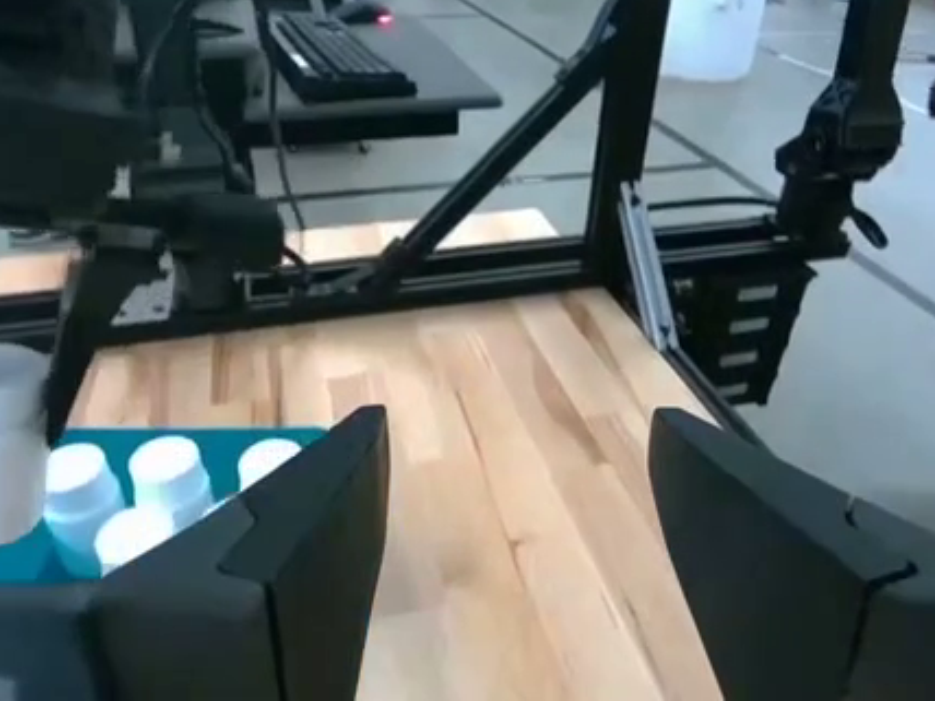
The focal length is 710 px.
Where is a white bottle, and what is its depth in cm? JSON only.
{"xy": [169, 472], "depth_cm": 37.4}
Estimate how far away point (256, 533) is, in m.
0.066
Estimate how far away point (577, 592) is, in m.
0.410
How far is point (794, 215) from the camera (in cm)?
74.4
